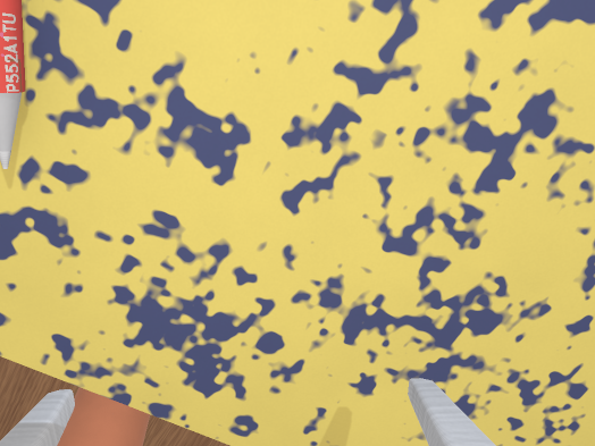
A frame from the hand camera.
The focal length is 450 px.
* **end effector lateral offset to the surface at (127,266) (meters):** left: 0.032
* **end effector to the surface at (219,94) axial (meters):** 0.024
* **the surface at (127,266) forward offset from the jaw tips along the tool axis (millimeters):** 25
